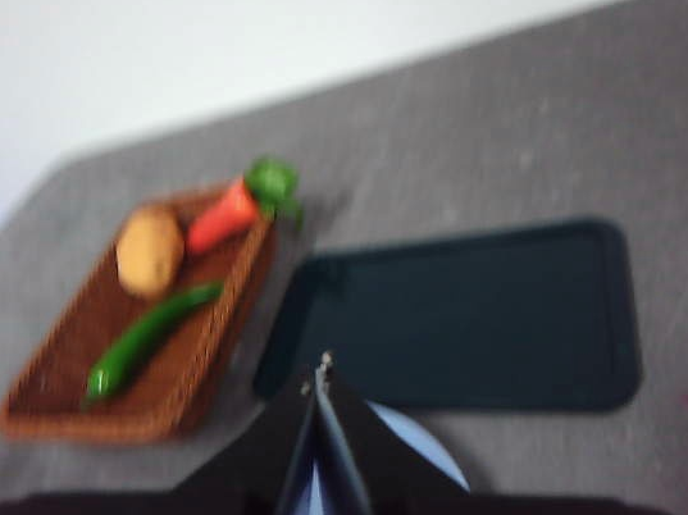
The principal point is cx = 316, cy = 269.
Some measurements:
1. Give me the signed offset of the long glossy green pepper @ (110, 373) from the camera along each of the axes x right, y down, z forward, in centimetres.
(-17.2, 8.7, 48.5)
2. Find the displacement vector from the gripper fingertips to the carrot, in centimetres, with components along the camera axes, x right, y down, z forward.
(-7.8, -8.1, 41.3)
